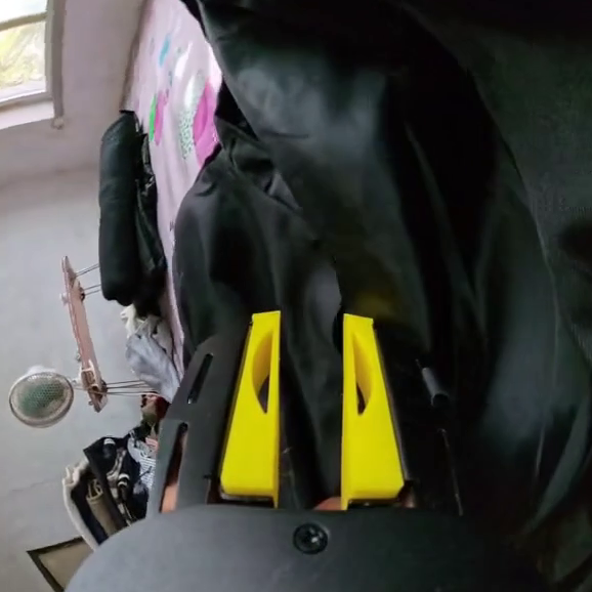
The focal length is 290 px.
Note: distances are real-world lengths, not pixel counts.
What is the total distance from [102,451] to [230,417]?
101.7cm

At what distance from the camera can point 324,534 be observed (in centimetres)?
4.2

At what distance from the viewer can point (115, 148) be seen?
0.728 m

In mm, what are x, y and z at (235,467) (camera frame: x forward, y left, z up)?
(60, 15, -40)

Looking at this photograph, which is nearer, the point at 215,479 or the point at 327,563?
the point at 327,563

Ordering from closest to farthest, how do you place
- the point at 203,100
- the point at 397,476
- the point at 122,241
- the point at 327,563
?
the point at 327,563 → the point at 397,476 → the point at 203,100 → the point at 122,241

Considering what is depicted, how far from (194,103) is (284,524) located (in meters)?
0.518

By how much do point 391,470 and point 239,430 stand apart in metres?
0.040

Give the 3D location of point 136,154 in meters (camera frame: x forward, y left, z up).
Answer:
(0.755, 0.488, 0.439)

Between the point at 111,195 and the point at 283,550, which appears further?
the point at 111,195

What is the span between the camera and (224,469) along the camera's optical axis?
59 millimetres

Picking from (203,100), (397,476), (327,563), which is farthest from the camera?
(203,100)

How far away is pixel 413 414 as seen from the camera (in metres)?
0.073

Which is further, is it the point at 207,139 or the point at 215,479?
the point at 207,139

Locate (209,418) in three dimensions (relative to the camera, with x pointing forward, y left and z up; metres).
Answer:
(0.071, 0.023, -0.032)

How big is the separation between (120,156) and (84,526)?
1161mm

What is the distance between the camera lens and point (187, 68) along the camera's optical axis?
1.310ft

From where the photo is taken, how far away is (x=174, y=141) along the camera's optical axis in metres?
0.501

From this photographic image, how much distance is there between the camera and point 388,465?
6.0 centimetres

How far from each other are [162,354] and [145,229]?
0.430 metres

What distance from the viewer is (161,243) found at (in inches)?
29.39

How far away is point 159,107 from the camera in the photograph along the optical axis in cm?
59.0
